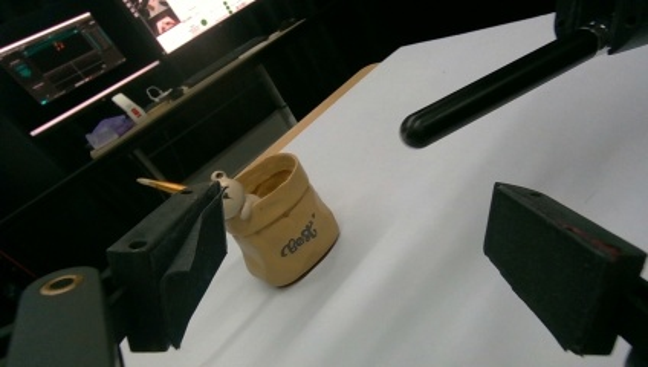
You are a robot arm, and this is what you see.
- Width of the cup please. Answer in a sentence.
- I'd estimate 7.1 cm.
- What would a ruler say the cup is, lengthwise? Answer in a sentence.
- It comes to about 10.3 cm.
- Which of the brush handle and the cup is the camera farther from? Tell me briefly.
- Farther: the cup
- Give me the direct distance from the cup near (286, 222) to the brush handle near (495, 84). Answer in a sentence.
- It comes to 16.8 cm.
